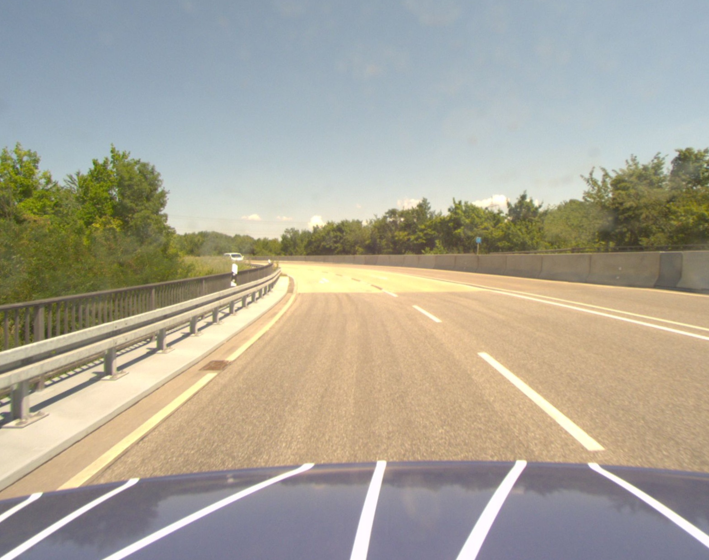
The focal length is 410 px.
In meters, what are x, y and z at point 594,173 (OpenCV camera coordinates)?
(14.54, -6.40, 23.52)

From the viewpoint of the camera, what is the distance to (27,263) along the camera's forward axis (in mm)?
24187

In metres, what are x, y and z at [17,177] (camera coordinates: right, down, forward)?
(-26.96, -8.35, 34.88)

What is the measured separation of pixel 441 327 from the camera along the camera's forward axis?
9.01m

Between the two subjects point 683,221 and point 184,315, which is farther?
point 683,221

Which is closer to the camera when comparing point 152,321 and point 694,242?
point 152,321

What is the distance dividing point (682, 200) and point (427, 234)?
3347 cm

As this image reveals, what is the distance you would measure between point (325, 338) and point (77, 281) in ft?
68.1

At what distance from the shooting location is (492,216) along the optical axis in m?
45.6

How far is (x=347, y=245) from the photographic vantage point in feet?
250

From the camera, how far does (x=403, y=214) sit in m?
62.4

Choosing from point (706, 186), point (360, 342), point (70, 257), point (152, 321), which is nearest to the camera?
point (152, 321)

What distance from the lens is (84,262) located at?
23.8m

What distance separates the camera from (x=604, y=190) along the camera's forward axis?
2589 centimetres

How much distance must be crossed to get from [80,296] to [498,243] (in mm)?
35552

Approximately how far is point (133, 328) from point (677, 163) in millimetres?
27784

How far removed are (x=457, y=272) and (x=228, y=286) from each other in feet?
67.3

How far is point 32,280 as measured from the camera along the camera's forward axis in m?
23.4

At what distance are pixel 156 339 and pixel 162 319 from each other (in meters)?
0.42

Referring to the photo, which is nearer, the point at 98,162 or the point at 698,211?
the point at 698,211

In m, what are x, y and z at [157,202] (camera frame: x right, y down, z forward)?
(-12.85, -5.16, 27.98)

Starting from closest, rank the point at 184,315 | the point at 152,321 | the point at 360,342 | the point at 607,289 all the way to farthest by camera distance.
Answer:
the point at 152,321 < the point at 184,315 < the point at 360,342 < the point at 607,289

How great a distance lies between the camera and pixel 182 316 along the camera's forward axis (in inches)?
281
